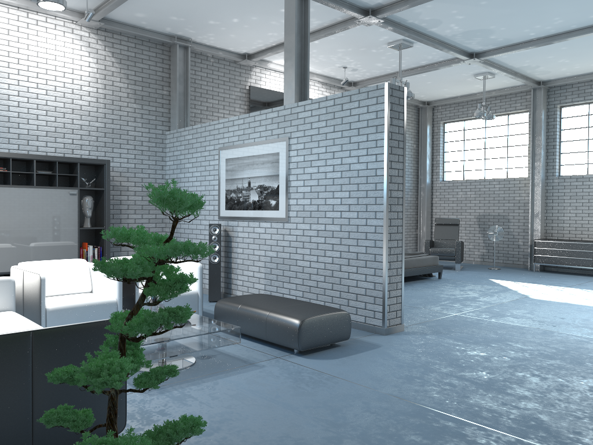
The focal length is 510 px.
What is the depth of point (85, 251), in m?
7.08
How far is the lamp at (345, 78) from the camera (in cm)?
993.5
